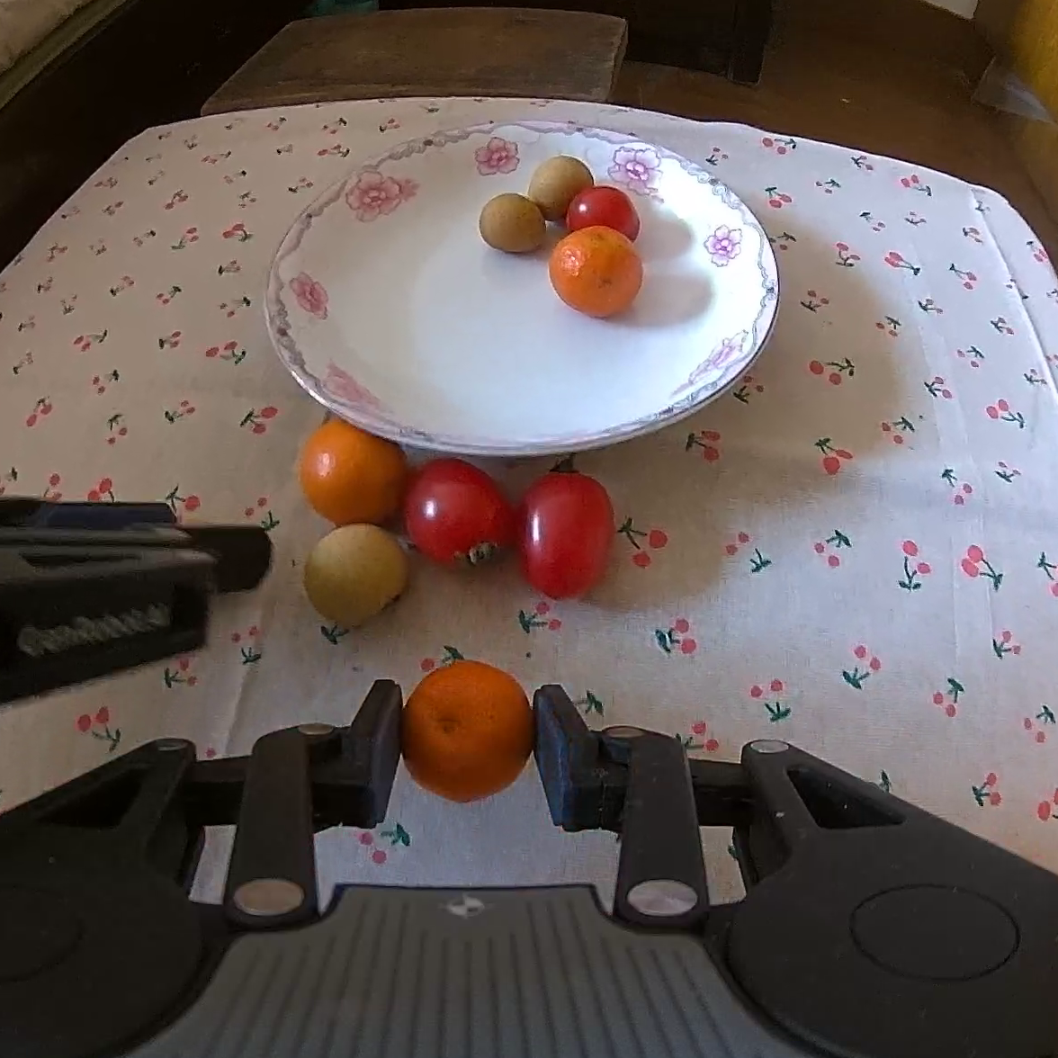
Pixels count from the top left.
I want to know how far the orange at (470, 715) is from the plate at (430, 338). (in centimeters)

15.4

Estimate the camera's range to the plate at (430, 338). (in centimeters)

23.9

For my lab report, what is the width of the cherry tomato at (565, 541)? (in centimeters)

2.7

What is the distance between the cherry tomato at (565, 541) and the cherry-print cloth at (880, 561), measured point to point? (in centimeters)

10.7

